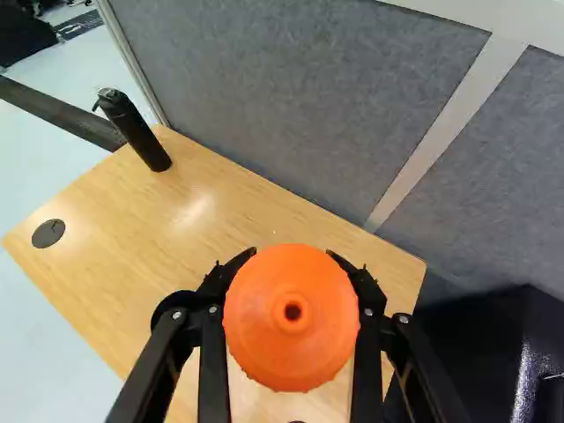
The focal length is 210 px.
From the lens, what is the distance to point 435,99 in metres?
0.316

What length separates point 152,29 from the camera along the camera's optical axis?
1.658ft

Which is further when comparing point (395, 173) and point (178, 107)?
point (178, 107)

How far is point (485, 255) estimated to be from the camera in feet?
1.599

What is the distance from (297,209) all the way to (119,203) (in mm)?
548

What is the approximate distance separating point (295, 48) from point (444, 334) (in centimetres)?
88.0

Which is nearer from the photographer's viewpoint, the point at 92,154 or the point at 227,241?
the point at 227,241

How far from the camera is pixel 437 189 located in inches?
16.85

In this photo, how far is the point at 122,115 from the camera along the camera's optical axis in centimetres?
52.5

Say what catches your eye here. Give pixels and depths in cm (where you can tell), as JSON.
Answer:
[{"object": "orange cap", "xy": [291, 339]}, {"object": "tall black bottle", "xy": [132, 130], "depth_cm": 56.6}]

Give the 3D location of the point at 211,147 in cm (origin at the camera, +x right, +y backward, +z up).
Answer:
(-29.7, -79.3, 27.3)

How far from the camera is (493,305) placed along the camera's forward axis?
1.731 feet

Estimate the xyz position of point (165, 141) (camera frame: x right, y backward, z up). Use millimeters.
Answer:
(-464, -780, 293)

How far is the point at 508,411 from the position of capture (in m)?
0.341

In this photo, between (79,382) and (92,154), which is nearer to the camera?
(79,382)

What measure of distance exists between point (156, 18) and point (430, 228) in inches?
32.23

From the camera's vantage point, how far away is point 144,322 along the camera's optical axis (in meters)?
0.489

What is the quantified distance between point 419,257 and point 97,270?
2.923 ft
